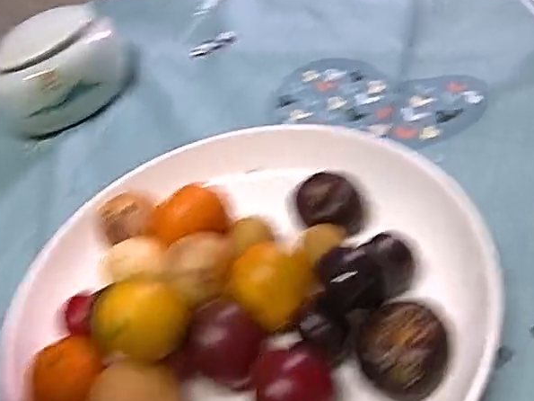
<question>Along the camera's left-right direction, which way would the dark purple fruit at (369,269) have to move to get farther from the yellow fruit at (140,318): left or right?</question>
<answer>right</answer>
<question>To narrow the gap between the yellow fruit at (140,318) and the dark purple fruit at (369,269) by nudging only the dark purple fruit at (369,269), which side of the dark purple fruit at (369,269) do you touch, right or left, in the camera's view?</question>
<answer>right</answer>
